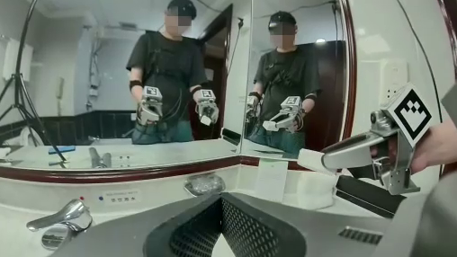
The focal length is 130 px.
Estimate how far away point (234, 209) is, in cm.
8.6
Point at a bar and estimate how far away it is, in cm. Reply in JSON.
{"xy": [319, 161], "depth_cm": 19.2}
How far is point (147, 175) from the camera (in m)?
0.311
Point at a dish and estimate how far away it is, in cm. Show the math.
Location: (204, 186)
Opposite edges: (184, 187), (223, 181)
Size in pixels = √((223 − 184)² + (187 − 181)²) = 39 px
Real size ≈ 10.7 cm
Depth = focal length × real size ÷ size in pixels = 130 × 10.7 ÷ 39 = 35.7 cm
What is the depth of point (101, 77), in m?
1.689
